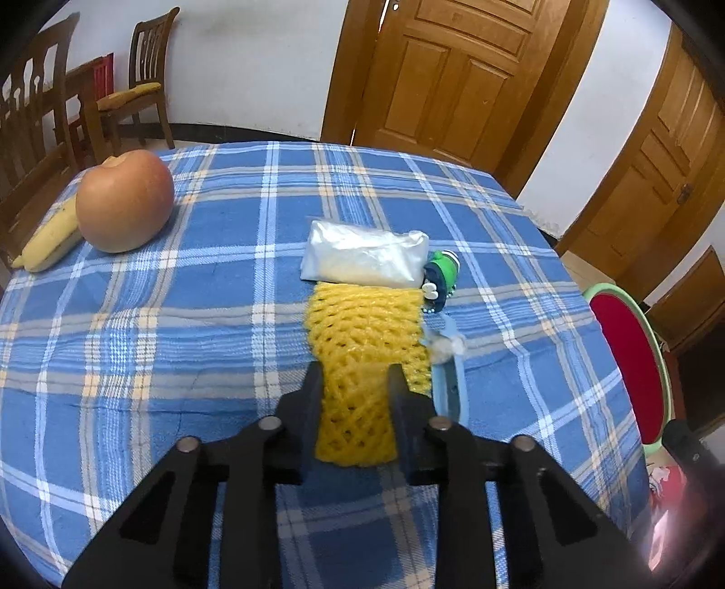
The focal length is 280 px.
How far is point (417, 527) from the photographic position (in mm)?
92

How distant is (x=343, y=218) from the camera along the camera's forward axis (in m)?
0.200

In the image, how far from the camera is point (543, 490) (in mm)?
48

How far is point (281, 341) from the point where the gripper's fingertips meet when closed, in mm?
41

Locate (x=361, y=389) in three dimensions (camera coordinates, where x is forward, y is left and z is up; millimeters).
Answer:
(107, -1, -36)

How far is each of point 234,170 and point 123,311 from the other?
15.8 cm

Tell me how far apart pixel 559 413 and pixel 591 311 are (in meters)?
0.144

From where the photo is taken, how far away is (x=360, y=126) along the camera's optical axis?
1.288 metres

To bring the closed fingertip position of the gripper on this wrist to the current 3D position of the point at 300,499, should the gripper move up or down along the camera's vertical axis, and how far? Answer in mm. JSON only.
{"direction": "down", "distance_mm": 48}

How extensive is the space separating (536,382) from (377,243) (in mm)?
135

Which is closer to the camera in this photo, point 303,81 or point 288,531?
point 288,531

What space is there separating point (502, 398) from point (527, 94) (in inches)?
56.88

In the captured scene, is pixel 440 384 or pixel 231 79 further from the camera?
pixel 231 79

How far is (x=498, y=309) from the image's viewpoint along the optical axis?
0.590 feet

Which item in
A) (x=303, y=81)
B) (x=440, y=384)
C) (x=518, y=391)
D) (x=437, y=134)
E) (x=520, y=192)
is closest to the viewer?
(x=440, y=384)

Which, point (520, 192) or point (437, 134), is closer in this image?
point (520, 192)

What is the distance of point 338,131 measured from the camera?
1134mm

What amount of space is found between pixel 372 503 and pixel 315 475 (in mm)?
28

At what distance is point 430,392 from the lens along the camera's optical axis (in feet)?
0.393

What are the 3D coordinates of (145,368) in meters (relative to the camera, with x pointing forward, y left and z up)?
(0.105, 0.106, -0.034)

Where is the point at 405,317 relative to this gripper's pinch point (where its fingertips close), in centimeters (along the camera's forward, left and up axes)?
(0.1, -2.2, 2.7)

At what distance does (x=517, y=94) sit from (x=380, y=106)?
70.0cm

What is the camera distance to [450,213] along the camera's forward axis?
239 mm

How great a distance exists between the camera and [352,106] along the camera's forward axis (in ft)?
3.621

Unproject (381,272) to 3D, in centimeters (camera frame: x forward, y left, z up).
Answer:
(15.2, -1.2, 1.5)

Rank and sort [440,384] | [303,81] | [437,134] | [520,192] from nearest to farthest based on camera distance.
[440,384], [303,81], [520,192], [437,134]

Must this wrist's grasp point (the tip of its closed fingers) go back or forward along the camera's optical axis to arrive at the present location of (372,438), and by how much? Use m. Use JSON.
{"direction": "back", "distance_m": 0.030}
